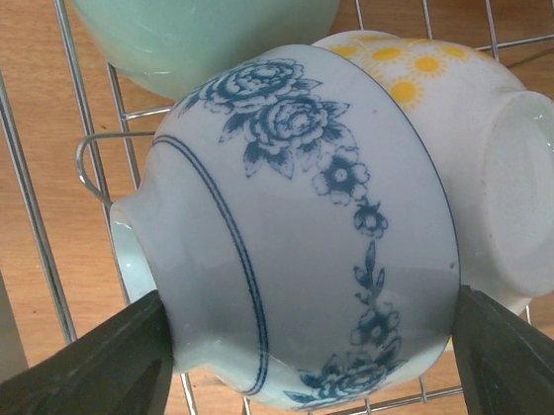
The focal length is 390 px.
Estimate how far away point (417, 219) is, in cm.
8.8
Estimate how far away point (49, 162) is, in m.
0.207
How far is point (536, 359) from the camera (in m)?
0.060
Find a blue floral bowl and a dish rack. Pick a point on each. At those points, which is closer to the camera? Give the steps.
Blue floral bowl: at (287, 222), depth ≈ 8.3 cm
Dish rack: at (425, 395), depth ≈ 22.7 cm
Depths: 8.3 < 22.7
Closer: blue floral bowl
